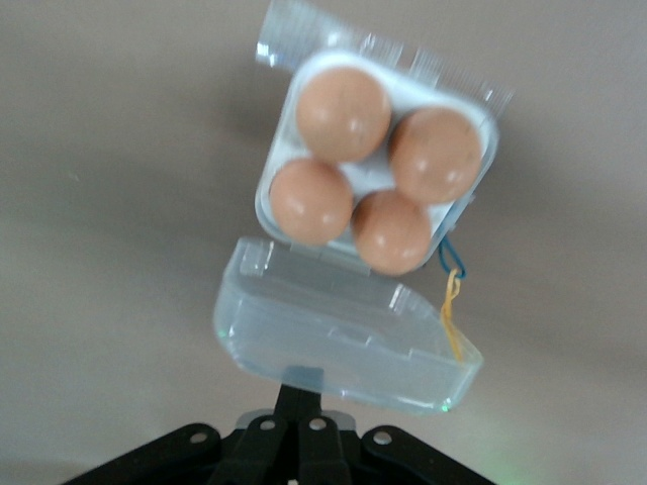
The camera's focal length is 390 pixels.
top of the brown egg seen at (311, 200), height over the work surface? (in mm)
47

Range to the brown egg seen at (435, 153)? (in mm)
173

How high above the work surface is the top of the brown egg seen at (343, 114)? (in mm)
44

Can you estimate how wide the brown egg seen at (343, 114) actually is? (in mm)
43

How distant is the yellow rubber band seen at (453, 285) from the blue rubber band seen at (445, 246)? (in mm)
34

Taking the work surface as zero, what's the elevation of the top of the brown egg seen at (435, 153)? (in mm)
51

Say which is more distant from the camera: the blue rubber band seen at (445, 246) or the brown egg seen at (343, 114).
blue rubber band

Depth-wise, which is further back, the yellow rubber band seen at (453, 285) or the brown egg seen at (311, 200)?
yellow rubber band

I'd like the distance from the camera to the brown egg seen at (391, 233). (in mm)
201

